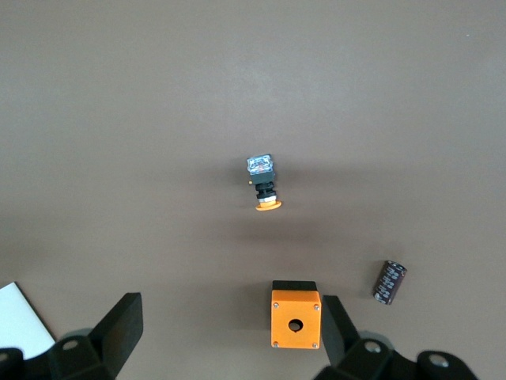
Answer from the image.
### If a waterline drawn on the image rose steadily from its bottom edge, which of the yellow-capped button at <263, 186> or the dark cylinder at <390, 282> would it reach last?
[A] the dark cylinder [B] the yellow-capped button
B

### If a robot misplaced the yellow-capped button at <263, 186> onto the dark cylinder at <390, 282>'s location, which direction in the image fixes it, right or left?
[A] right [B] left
B

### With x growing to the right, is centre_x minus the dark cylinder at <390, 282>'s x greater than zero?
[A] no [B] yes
A

